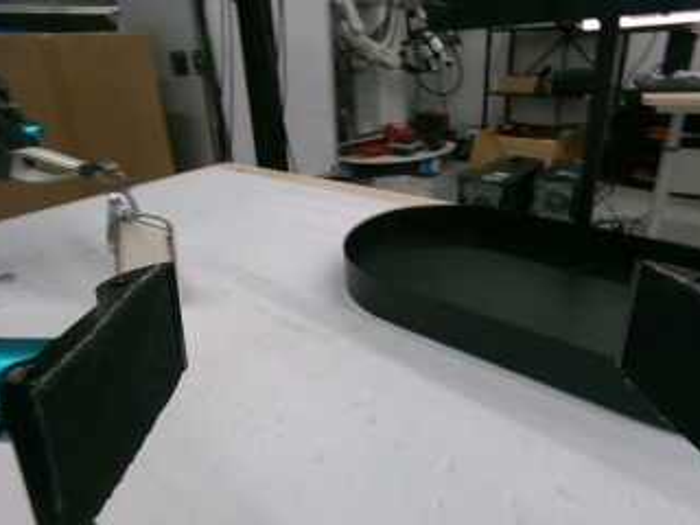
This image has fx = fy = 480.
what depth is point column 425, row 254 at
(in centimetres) 39.3
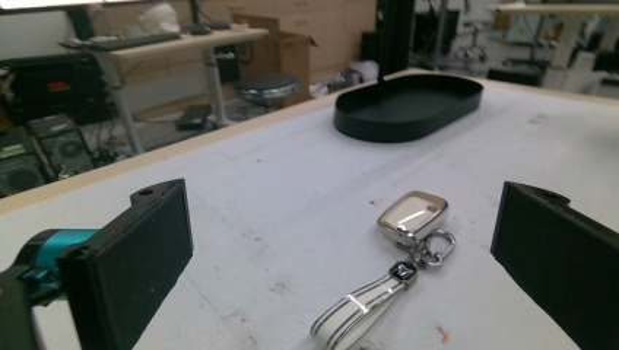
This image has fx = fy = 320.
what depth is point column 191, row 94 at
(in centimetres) 194.3
